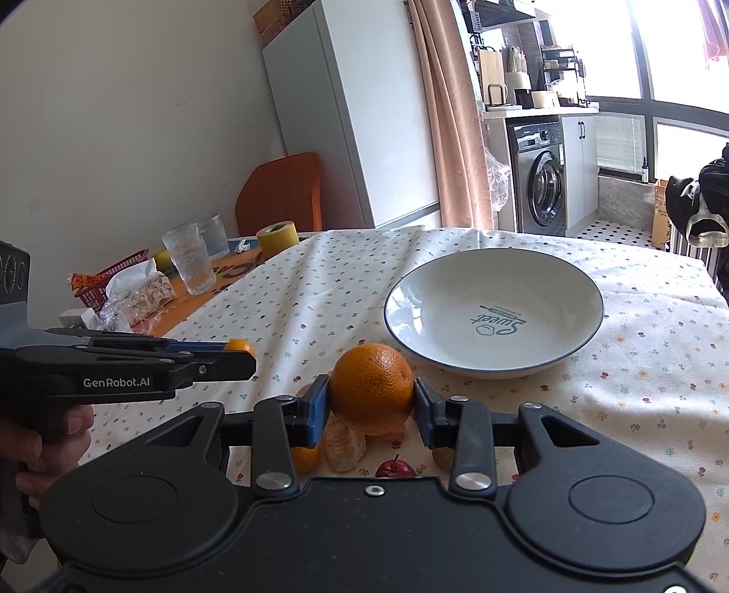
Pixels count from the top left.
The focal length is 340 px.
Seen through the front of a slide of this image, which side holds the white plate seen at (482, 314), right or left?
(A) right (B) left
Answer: A
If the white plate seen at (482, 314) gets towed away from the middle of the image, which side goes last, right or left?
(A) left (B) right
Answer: A
